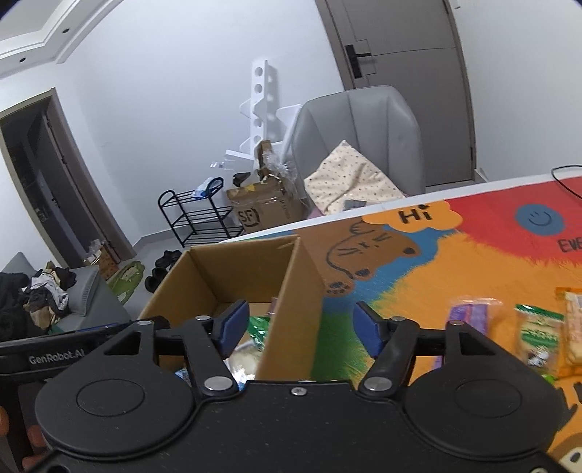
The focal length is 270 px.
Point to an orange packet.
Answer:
(573, 328)

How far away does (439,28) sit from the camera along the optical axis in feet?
3.921

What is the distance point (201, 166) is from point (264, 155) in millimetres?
653

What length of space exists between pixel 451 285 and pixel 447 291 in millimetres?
11

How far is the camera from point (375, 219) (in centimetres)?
44.7

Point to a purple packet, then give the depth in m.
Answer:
(471, 315), 0.212 m

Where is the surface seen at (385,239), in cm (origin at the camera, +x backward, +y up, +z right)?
(-39.6, 0.1, 13.0)

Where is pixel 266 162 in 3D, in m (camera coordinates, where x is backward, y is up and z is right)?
(-1.701, 0.500, -0.211)

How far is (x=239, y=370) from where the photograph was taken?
23.4 centimetres

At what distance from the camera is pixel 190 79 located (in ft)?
5.333

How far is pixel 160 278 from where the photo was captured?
74.85 inches

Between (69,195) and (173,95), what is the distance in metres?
1.660

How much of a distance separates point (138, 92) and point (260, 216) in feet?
4.886

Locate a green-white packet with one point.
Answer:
(538,337)

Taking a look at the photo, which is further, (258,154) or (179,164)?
(179,164)

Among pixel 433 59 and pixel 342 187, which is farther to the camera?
pixel 433 59

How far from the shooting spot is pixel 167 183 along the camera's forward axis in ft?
7.115

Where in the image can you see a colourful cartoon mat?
(473, 255)

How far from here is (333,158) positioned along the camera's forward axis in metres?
0.952

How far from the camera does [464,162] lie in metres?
1.723
